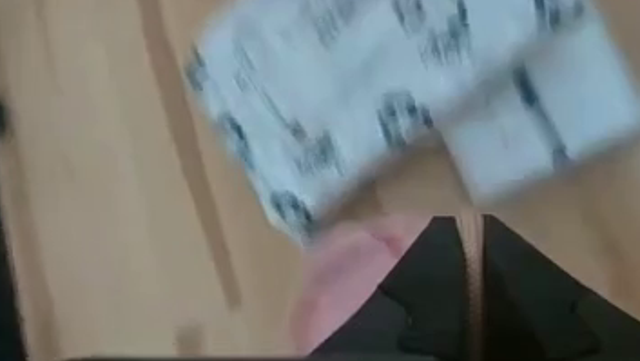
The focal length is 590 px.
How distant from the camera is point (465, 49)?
0.22m

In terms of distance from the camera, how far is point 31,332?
37.5 centimetres

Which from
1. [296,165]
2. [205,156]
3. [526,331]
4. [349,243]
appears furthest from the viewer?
[205,156]

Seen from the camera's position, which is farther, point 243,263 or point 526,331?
point 243,263

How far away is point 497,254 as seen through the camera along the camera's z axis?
3.32 inches

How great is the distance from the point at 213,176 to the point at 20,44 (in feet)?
0.55

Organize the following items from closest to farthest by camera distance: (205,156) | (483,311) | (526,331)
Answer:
(526,331)
(483,311)
(205,156)

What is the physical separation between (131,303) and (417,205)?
17.2 centimetres

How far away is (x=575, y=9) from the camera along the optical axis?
198 mm

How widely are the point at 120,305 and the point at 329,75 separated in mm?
190

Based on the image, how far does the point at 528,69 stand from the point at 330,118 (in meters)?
0.09

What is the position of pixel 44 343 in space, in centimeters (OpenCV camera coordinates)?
(-15.5, 9.3, 37.1)

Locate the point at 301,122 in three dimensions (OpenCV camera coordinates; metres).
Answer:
(-0.007, -0.026, 0.266)

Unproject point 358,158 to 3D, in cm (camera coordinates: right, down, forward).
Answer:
(1.7, -1.0, 25.6)

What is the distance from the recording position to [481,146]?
9.88 inches

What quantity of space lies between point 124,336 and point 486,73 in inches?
9.85

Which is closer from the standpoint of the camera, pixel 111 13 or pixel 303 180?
pixel 303 180

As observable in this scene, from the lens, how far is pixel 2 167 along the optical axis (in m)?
0.40

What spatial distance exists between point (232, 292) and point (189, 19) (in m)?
0.16

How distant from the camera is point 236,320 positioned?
32.5 cm

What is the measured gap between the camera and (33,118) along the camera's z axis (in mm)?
390

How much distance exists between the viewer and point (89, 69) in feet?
1.24

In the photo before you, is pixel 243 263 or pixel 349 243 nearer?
pixel 349 243
